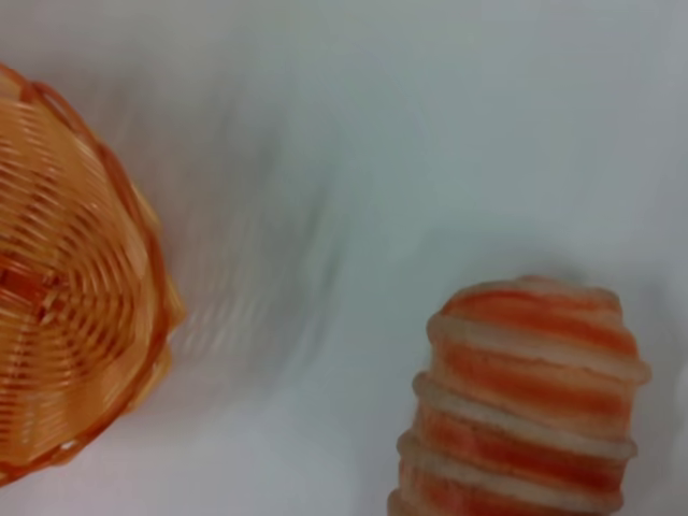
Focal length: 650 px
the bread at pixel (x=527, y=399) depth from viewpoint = 7 inches
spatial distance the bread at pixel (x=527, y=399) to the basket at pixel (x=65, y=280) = 6 inches
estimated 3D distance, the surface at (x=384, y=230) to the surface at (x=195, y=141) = 3 inches
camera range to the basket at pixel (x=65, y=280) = 9 inches
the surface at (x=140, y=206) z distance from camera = 8 inches
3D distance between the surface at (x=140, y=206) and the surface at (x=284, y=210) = 2 inches
